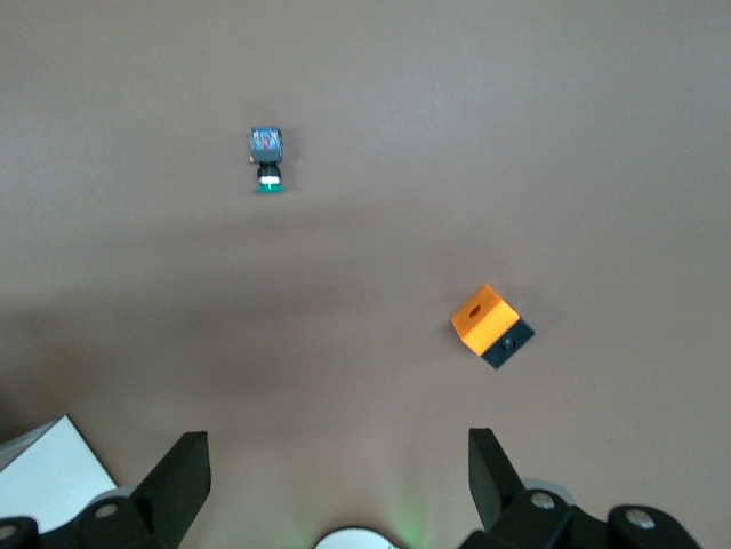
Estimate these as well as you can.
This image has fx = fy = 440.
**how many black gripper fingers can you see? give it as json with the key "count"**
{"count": 2}

**Say whether the point at <532, 515> sits closer to the lens than the point at <136, 49> does.**
yes

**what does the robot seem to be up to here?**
probably getting ready to pick up a small object

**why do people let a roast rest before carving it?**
resting helps the meat hold onto its juices when you slice it.

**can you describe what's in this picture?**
a gripper's two black fingers reach in over a plain greyish surface with an orange and black block and a small blue, black and green object on it, plus some white shapes along the bottom edge.

